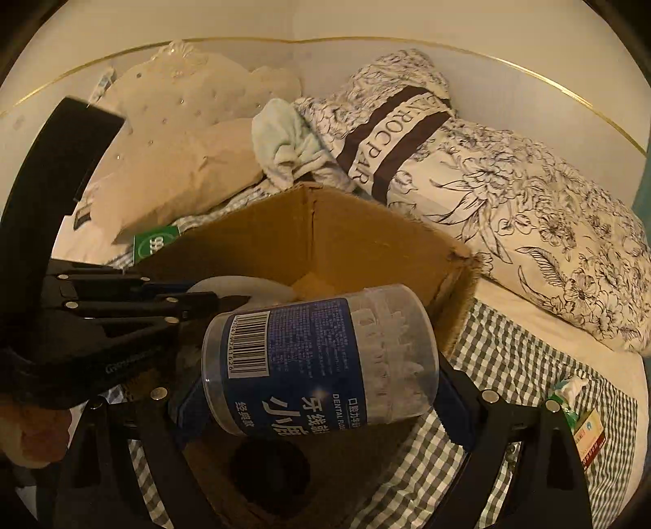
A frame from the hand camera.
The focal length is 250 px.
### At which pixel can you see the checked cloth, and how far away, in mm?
509,358, 282 mm

